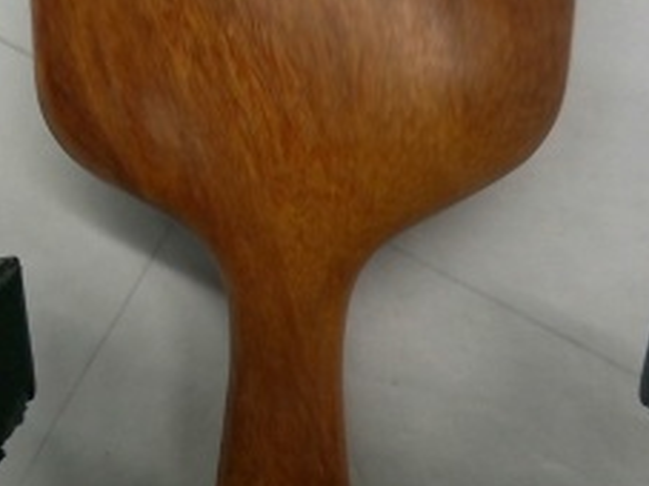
Estimate the camera's range to the handle at x=278, y=450. Tell me briefly.
7.6 centimeters, roughly.

Tell me which of point x=501, y=221 and point x=170, y=10 sits nearer to the lens. Tell me briefly.
It's point x=170, y=10.

Estimate how far from the lens point x=536, y=304 is. Tell me briefly.
The camera is 12.1 centimeters from point x=536, y=304.

Less than 27 centimeters from the camera: is that where point x=621, y=310 is?
Yes.

please estimate depth for point x=75, y=150
Tell me briefly.
That's 7.8 centimeters.

Are the camera and point x=470, y=41 separated by more than 20 centimeters?
No.

What's the distance to point x=275, y=224 from the camera position? Tell me briefly.
That's 8.6 centimeters.

